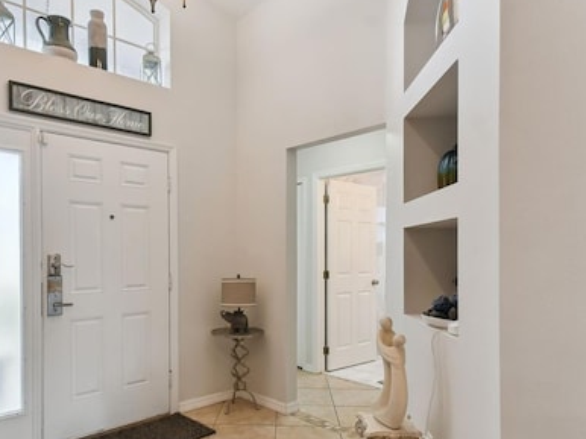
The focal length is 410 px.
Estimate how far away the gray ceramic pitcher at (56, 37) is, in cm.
281.4
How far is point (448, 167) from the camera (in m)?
1.905
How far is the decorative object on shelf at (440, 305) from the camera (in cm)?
181.1
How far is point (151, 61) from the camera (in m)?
3.363
